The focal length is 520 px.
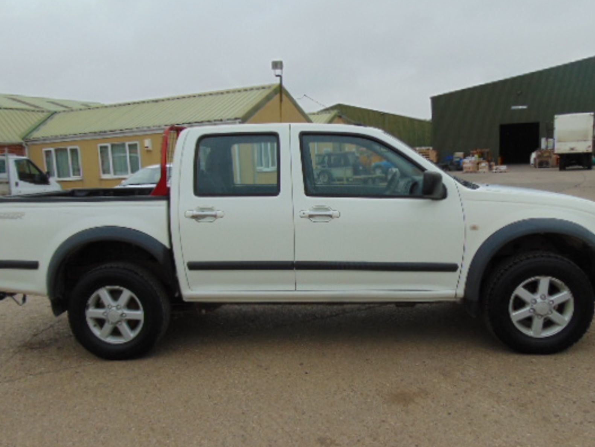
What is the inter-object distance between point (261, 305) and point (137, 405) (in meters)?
1.94

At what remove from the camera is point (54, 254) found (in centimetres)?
409

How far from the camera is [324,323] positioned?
4.93m

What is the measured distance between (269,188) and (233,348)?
1.43 m

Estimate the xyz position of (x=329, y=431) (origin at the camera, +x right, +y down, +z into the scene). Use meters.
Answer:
(0.19, 1.23, 3.01)

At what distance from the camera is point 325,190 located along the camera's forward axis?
158 inches

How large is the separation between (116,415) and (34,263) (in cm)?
159

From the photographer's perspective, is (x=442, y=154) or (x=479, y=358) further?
(x=442, y=154)

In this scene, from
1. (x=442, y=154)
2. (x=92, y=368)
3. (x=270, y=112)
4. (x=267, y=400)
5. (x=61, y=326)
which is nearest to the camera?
(x=267, y=400)

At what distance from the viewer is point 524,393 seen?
340 centimetres

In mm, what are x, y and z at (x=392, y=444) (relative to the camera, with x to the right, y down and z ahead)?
(533, 1242, 2867)

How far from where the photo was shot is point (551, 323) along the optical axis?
400cm

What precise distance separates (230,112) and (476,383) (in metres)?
16.7

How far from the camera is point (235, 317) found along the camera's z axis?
5263 mm

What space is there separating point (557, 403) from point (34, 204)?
13.4 feet

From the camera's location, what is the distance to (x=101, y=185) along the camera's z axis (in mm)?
22120

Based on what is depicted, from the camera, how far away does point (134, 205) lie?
13.4ft

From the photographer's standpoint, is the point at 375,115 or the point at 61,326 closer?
the point at 61,326

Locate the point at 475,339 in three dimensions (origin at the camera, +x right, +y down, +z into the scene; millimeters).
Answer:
(1527, 993, 4405)

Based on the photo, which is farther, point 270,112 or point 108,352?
point 270,112

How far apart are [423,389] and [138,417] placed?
1898mm

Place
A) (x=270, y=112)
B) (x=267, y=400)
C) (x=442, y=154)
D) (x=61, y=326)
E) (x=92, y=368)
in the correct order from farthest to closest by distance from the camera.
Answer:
(x=442, y=154) > (x=270, y=112) > (x=61, y=326) > (x=92, y=368) > (x=267, y=400)

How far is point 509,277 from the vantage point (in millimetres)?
3920
